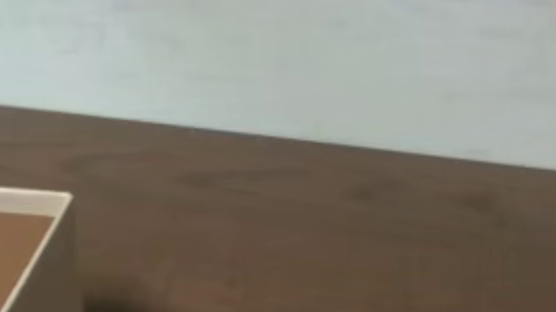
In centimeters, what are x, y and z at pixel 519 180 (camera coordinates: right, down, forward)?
(20.6, 2.2, 57.8)

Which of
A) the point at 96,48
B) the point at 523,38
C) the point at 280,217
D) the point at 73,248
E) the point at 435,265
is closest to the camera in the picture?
the point at 73,248

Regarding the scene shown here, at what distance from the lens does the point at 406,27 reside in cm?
55.1

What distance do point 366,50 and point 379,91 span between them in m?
0.037

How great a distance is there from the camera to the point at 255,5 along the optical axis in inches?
22.06

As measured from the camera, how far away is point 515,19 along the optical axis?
1.780 feet

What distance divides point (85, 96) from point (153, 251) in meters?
0.233

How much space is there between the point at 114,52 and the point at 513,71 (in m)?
0.337

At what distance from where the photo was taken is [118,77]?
0.605 m

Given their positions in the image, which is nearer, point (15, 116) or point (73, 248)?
point (73, 248)

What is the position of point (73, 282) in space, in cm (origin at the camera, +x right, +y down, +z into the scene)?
(-9.4, 5.8, 30.2)

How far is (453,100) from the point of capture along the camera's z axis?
1.881 ft

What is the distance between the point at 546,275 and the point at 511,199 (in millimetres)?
107

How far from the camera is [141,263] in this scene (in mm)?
426

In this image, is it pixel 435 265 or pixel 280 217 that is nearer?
pixel 435 265

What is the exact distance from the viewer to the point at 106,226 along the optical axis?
0.465m

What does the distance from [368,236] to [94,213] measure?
198mm

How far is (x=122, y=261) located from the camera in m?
0.427

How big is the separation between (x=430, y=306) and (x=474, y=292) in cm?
3.6

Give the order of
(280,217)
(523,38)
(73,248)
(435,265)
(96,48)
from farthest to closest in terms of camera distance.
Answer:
(96,48)
(523,38)
(280,217)
(435,265)
(73,248)

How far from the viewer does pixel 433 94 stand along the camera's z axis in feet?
1.877

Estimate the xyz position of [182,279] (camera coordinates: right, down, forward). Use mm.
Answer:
(-59, 78, 413)

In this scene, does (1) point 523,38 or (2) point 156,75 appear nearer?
(1) point 523,38
